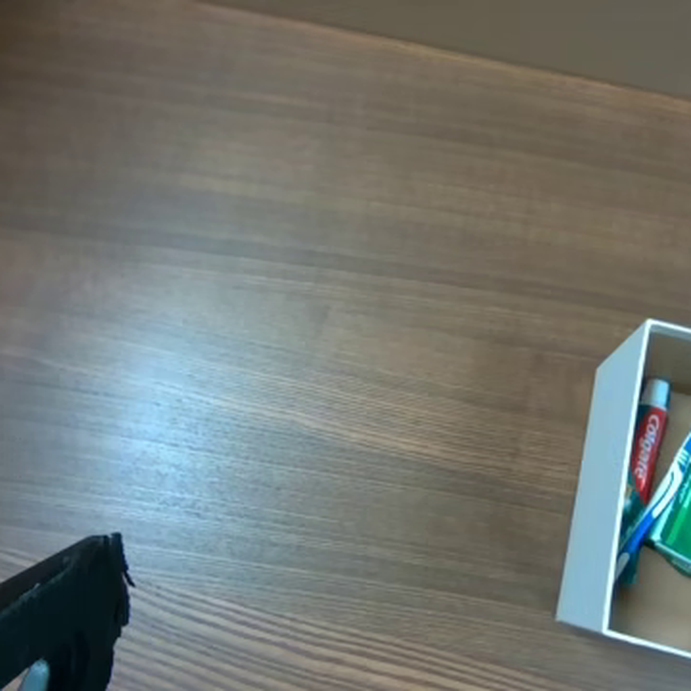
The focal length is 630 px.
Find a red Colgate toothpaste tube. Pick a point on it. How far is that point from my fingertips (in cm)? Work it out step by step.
Where the fingertips would meet: at (425, 567), depth ~ 9.5 cm
Red Colgate toothpaste tube: at (655, 392), depth ~ 45.8 cm
Forward = object depth - fingertip depth = 45.8 - 9.5 = 36.3 cm
Right of the fingertips ~ 16.6 cm
Down from the fingertips ~ 0.0 cm
Distance = sqrt(forward**2 + right**2 + down**2) = sqrt(36.3**2 + 16.6**2 + 0.0**2) = 39.9 cm
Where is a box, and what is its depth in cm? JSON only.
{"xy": [665, 613], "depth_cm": 42.3}
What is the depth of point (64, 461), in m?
0.438
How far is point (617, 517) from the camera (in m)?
0.346
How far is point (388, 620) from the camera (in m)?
0.413
